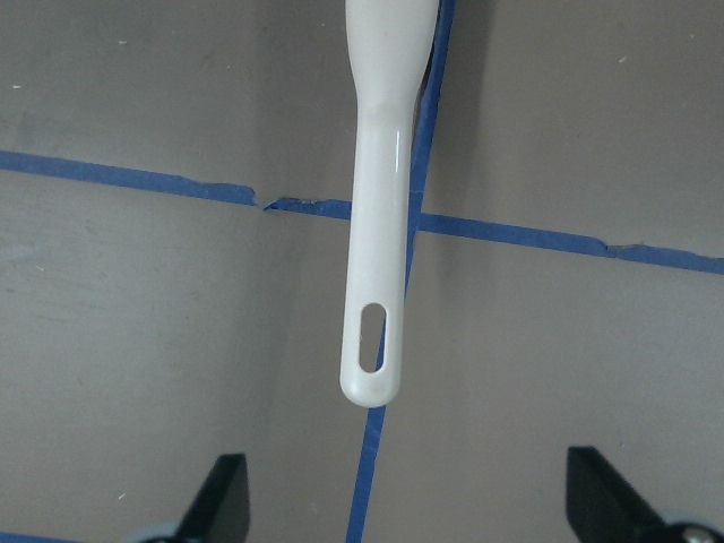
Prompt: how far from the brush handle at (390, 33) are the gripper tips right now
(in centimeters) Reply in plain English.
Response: The separation between the fingertips and the brush handle at (390, 33) measures 16.0 cm.

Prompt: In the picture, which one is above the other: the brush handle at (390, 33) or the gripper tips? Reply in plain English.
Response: In the picture, the brush handle at (390, 33) is above the gripper tips.

